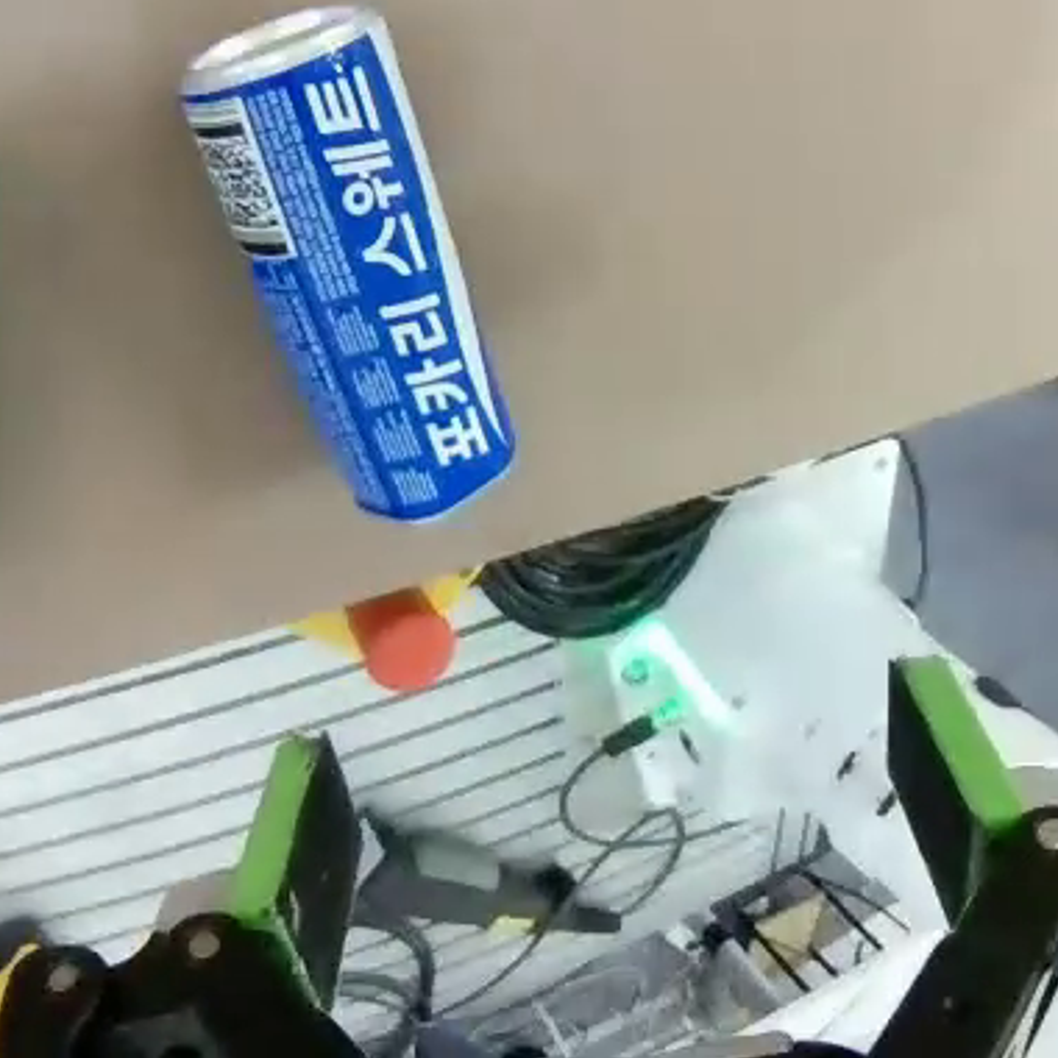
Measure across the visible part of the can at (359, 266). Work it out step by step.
Physical span ~ 4.9 cm
Opposite edges: (262, 299), (449, 237)
Span in the image = sqrt((449 - 262)**2 + (299 - 237)**2) = 197 px
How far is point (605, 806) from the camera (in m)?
0.625
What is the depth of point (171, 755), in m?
0.467
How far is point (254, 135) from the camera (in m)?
0.214
